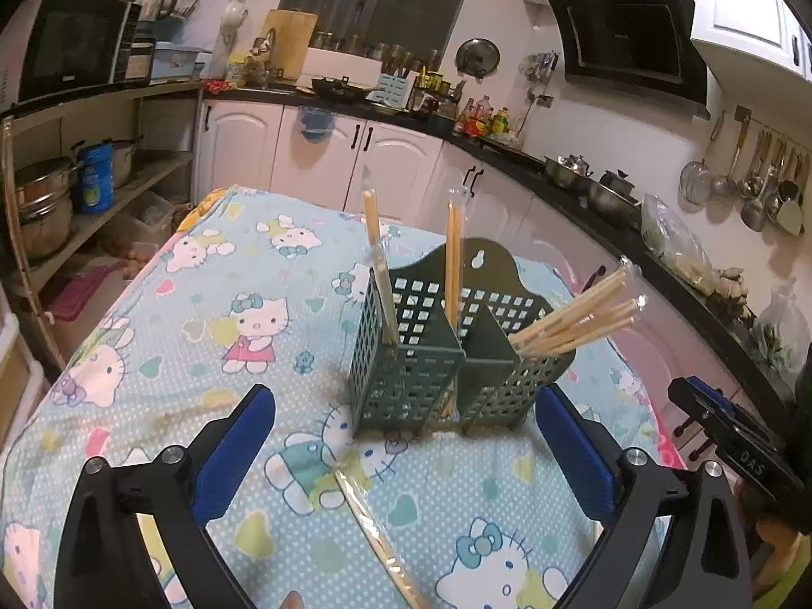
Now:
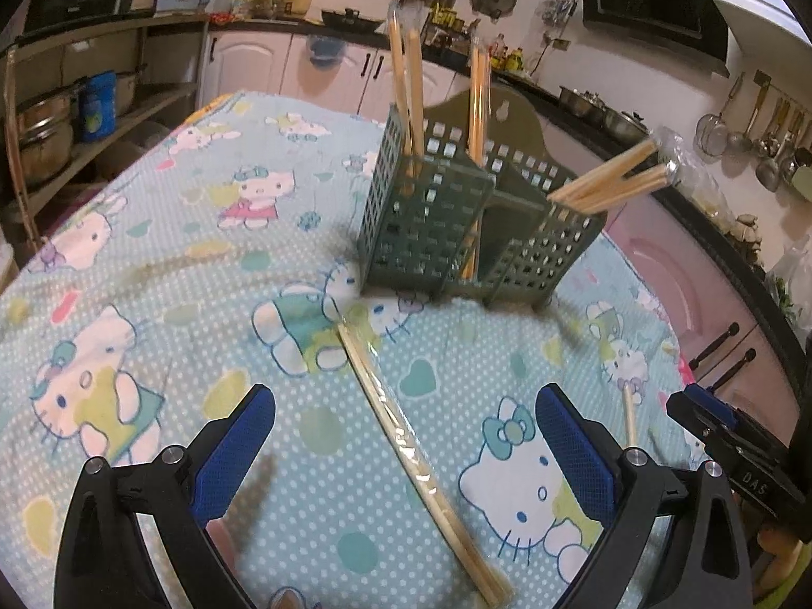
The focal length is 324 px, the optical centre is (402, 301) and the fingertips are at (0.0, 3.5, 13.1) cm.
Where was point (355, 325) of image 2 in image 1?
[349, 469]
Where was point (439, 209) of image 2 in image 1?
[416, 377]
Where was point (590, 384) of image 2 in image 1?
[559, 491]
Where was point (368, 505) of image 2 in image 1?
[365, 606]
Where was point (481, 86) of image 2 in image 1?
[457, 241]
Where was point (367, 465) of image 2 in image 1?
[363, 579]
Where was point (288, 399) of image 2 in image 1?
[300, 534]
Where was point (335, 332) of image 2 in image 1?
[333, 476]
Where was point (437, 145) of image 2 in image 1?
[416, 301]
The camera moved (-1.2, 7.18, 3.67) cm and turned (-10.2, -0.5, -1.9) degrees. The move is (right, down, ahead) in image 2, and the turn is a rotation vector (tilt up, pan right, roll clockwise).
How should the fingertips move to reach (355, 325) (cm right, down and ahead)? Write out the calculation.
In image 1: (349, 469)
Lens distortion: too large to triangulate
Depth by eye ≈ 20.6 cm
Right of the camera = (x - centre x) * depth / focal length = (355 - 402) * 20.6 / 324 = -3.0 cm
Down from the camera = (y - centre y) * depth / focal length = (325 - 301) * 20.6 / 324 = 1.5 cm
Offset = (right, down, depth) - fingertips = (-3.0, 1.5, 20.6) - (0.0, 3.5, 13.1) = (-3.0, -2.0, 7.5) cm
Would closing now pinch that exact spot? no
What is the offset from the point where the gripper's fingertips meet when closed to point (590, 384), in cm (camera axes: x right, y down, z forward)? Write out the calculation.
In image 1: (559, 491)
Lens distortion: too large to triangulate
Depth by eye ≈ 23.7 cm
Right of the camera ≈ 16.0 cm
Down from the camera ≈ 7.2 cm
Offset = (right, down, depth) - fingertips = (16.0, 7.2, 23.7) - (0.0, 3.5, 13.1) = (16.0, 3.7, 10.6) cm
Would closing now pinch that exact spot? no
